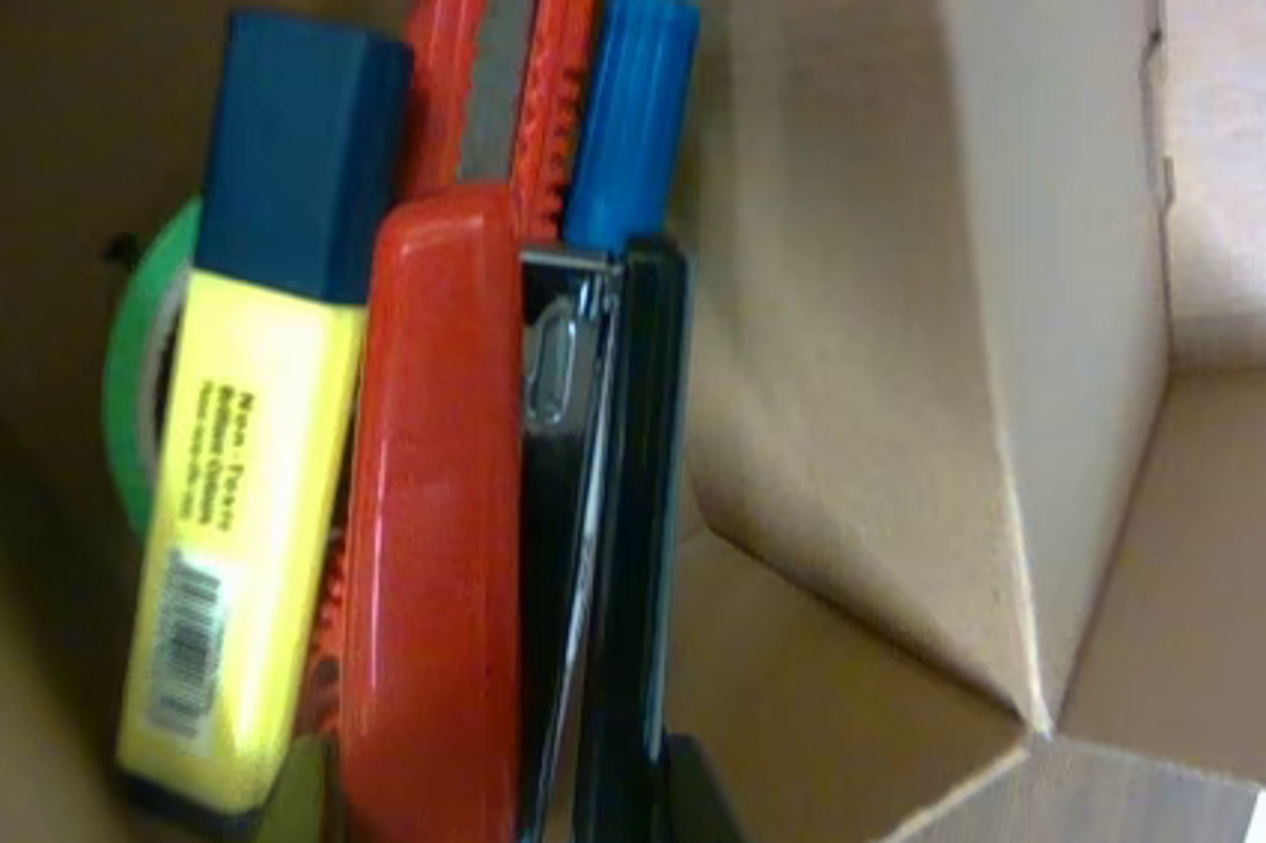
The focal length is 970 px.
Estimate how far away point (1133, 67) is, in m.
0.191
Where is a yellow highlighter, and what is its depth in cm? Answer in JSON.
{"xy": [308, 132], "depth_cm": 12.2}
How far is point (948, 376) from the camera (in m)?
0.144
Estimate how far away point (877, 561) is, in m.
0.179
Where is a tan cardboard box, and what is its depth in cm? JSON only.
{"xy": [1061, 162], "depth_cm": 15.7}
